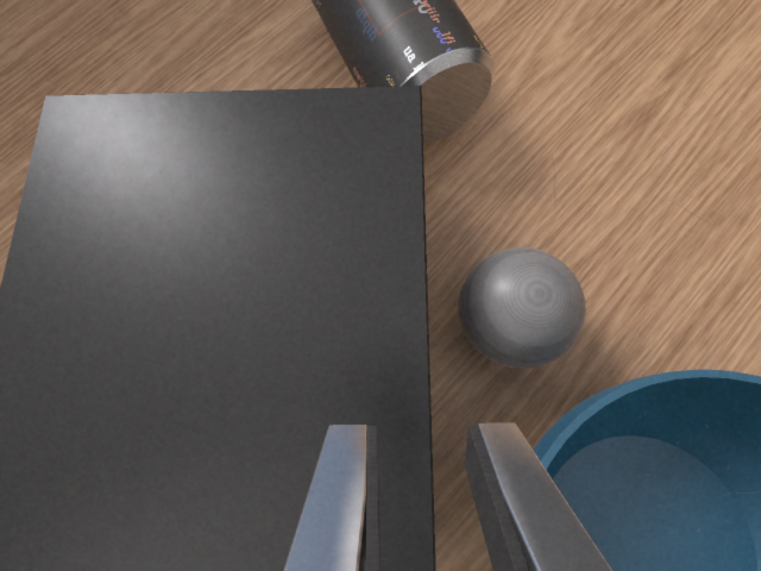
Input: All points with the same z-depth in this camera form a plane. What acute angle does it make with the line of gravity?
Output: 75°.
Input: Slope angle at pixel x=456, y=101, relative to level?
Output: 90°.
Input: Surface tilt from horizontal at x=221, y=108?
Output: 0°.
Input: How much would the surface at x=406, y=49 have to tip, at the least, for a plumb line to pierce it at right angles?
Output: 24°.
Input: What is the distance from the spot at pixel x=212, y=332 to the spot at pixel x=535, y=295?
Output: 0.126 m.
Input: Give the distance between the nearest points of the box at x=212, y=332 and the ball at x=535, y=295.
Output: 0.018 m.
